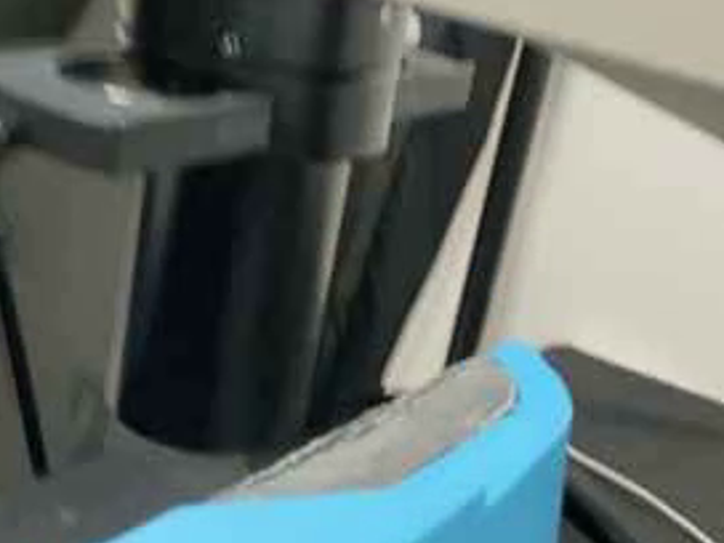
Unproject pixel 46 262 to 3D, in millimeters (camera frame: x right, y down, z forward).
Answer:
(-268, -8, 987)

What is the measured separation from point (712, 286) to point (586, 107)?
0.204m

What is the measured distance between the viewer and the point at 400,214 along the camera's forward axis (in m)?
1.232

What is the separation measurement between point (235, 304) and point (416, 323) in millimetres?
1035

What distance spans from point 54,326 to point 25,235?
0.291ft

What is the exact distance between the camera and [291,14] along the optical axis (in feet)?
0.716

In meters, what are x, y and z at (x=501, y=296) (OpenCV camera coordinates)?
(0.145, 0.026, 1.198)

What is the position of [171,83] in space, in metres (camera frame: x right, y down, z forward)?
(-0.036, -0.036, 0.221)

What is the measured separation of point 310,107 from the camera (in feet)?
0.742

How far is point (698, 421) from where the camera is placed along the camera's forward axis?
103.0 centimetres

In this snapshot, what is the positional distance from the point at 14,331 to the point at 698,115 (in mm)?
598

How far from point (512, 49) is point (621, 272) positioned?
24.5 centimetres

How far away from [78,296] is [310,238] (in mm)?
806

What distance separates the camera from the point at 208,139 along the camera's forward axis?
0.210 meters

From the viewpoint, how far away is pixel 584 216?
3.688 feet

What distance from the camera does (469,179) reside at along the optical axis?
3.932 ft

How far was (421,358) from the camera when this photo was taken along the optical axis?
4.176ft

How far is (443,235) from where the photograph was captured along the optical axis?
1.219 meters
